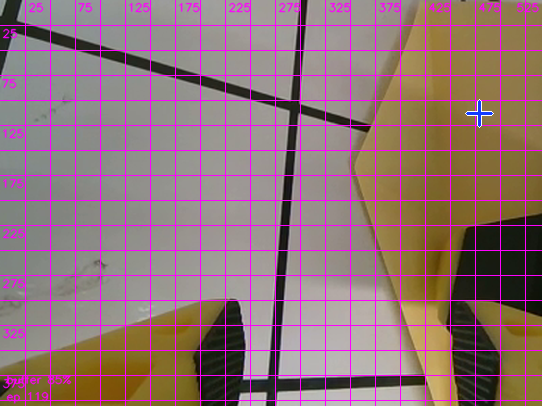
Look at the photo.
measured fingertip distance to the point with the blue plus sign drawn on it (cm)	17.3
